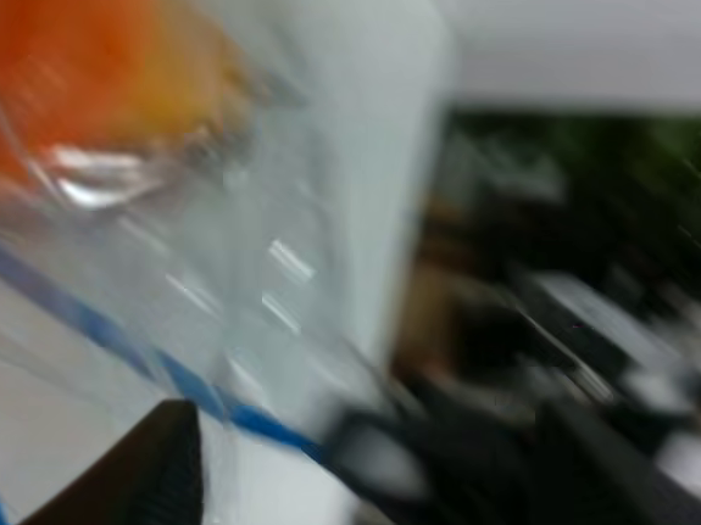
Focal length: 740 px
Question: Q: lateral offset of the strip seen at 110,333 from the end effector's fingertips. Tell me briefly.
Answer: Probably 9.0 cm left.

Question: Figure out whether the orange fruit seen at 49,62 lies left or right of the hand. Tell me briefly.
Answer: Should be left.

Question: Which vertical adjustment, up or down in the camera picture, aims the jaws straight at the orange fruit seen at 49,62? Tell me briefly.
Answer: Needs to go up.

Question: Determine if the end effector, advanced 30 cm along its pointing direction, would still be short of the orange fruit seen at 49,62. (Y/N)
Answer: N.

